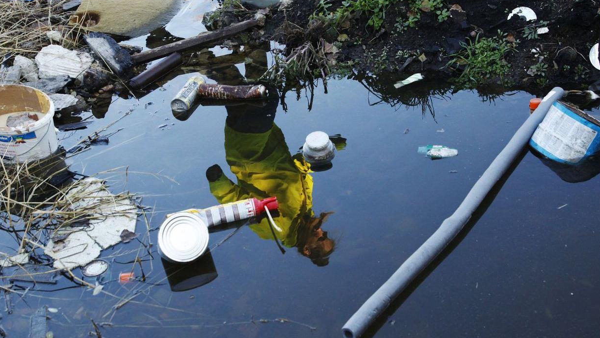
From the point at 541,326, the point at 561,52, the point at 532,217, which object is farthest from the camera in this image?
the point at 561,52

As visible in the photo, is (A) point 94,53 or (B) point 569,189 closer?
(B) point 569,189

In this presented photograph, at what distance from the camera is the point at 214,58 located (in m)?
5.26

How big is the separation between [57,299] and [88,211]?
656mm

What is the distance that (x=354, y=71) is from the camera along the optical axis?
15.7 ft

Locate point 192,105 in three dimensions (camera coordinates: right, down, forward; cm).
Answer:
(-96, -57, 457)

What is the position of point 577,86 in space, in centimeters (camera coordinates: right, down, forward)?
(235, -69, 420)

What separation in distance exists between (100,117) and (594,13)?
14.6 feet

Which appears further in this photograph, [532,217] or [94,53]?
[94,53]

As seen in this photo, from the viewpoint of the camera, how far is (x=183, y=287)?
2997mm

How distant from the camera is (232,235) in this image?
10.8ft

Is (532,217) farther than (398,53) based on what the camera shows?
No

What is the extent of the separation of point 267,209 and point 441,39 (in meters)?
2.53

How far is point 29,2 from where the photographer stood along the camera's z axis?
20.2 feet

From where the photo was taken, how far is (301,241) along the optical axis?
3.19 m

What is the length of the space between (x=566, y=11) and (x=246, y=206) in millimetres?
3341

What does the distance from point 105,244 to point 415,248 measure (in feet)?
6.33

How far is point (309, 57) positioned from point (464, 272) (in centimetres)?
268

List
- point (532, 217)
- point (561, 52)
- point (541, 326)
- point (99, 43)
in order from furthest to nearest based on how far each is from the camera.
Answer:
point (99, 43) → point (561, 52) → point (532, 217) → point (541, 326)

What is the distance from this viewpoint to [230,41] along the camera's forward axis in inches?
213

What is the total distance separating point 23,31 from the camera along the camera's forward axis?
5415 millimetres

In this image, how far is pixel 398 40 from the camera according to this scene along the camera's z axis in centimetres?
480

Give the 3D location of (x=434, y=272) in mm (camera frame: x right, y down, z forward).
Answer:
(767, 590, 2903)
